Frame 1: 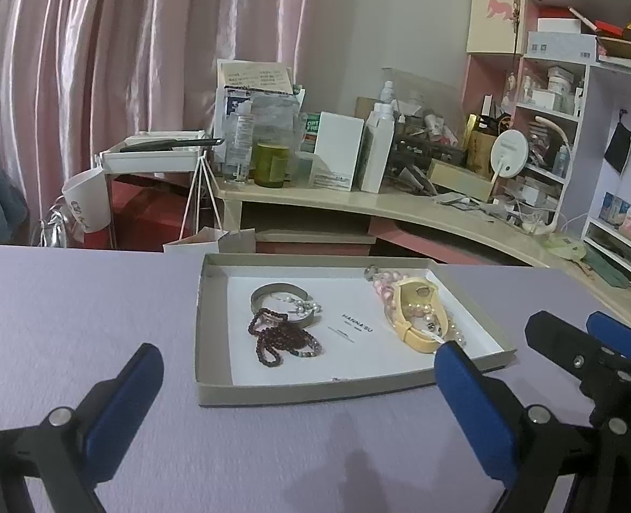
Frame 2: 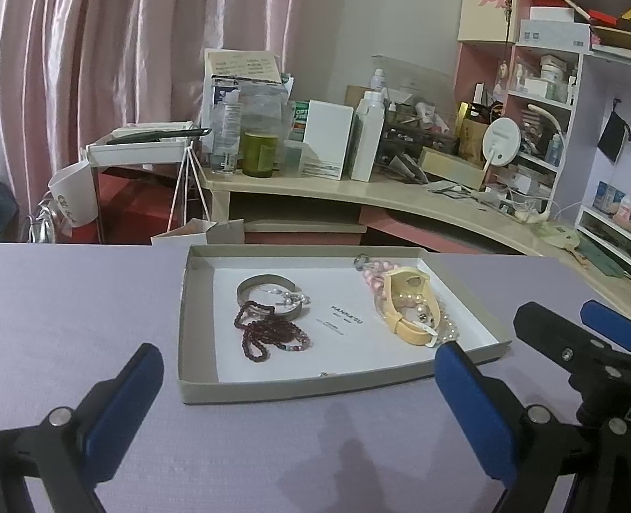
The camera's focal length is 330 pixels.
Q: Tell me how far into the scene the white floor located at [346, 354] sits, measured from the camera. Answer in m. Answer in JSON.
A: {"value_m": 0.270}
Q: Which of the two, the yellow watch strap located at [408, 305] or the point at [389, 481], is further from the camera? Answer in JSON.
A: {"value": "yellow watch strap located at [408, 305]"}
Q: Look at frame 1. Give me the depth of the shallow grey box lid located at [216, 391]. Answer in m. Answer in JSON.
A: {"value_m": 0.199}
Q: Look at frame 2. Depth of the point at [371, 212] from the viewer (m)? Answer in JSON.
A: {"value_m": 0.793}
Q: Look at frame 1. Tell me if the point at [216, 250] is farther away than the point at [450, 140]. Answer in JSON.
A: {"value": false}
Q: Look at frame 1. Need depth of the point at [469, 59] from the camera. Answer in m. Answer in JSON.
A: {"value_m": 1.046}
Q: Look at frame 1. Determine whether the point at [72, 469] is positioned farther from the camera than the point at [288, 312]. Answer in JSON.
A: {"value": false}
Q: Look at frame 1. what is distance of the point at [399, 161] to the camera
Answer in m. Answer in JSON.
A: {"value_m": 1.003}
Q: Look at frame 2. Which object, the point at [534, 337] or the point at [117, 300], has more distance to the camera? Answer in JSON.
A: {"value": "point at [117, 300]"}
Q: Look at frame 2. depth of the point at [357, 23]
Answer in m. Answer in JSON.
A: {"value_m": 0.904}
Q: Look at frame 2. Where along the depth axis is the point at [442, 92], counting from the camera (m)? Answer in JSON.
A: {"value_m": 1.077}
